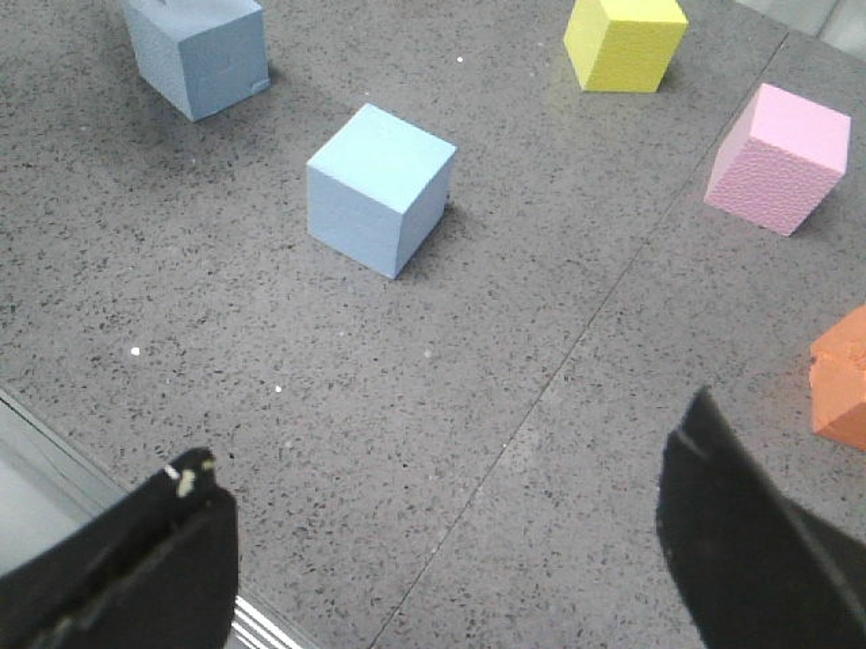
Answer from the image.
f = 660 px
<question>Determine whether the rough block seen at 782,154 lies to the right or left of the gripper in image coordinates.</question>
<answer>right</answer>
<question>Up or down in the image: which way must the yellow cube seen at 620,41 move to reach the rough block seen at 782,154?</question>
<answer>down</answer>
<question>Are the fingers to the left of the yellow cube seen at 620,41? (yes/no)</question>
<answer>yes</answer>
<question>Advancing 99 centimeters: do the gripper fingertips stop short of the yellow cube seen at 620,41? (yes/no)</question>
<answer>no</answer>
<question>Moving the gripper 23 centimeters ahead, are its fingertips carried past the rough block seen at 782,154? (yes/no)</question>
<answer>no</answer>
